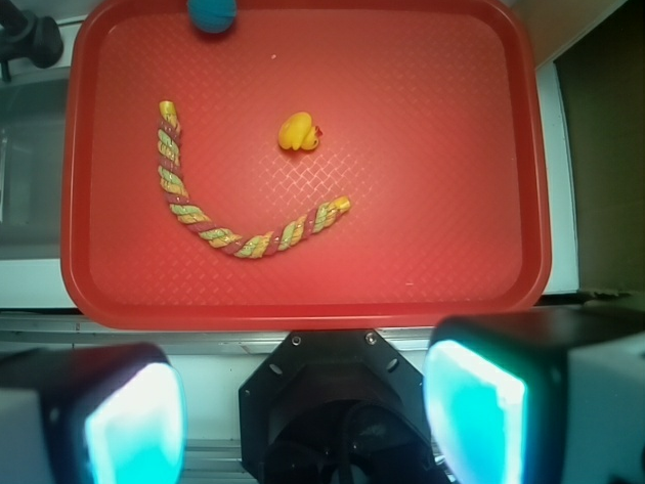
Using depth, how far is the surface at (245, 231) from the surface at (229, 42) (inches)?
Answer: 6.8
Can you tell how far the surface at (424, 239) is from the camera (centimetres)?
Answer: 28.6
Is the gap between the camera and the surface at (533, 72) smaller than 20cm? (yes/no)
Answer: no
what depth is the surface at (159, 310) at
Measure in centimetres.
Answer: 26.6
